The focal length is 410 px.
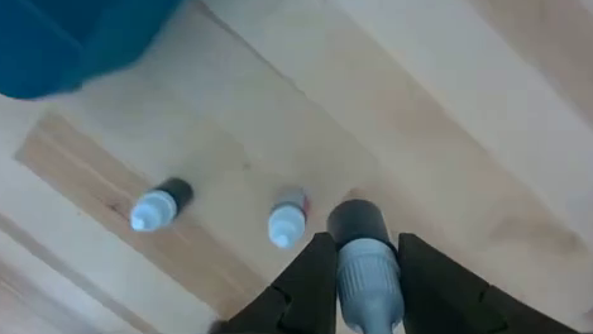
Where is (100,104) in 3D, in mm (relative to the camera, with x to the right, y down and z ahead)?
(-105, -33, 229)

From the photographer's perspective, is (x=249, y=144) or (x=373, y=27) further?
(x=249, y=144)

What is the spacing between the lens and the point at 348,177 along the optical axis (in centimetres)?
22.5

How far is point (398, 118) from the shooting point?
0.706ft

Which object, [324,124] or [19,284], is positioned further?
[19,284]

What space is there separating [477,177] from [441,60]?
0.067 m

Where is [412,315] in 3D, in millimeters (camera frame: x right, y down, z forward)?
(25, 32, 86)

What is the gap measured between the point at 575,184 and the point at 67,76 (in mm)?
251

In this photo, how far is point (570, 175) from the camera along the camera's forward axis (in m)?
0.216

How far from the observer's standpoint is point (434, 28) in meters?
0.203

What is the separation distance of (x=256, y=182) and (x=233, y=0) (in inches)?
3.72

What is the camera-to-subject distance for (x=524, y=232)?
227 mm

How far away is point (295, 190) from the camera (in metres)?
0.229

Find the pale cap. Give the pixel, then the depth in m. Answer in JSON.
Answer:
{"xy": [371, 292], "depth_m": 0.087}

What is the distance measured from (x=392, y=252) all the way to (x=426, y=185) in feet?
0.437

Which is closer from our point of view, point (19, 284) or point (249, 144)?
point (249, 144)

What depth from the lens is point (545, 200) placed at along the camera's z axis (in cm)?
22.1

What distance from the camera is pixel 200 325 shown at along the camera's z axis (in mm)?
260
